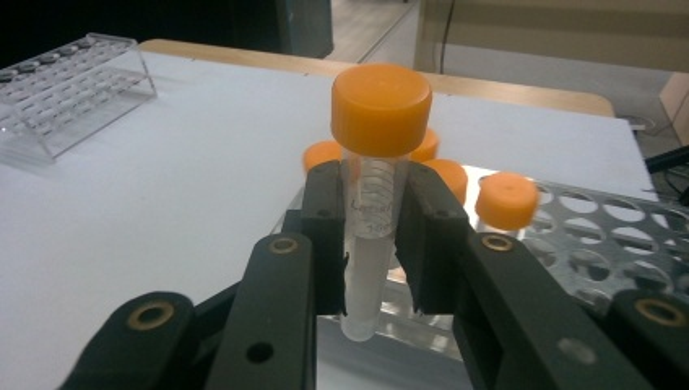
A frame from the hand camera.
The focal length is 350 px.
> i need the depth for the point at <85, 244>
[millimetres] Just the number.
284
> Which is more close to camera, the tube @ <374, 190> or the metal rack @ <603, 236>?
tube
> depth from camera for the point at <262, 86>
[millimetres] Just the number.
482
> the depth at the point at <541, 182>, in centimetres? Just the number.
21
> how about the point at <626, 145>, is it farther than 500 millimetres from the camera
No
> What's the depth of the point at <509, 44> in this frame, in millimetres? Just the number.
1389
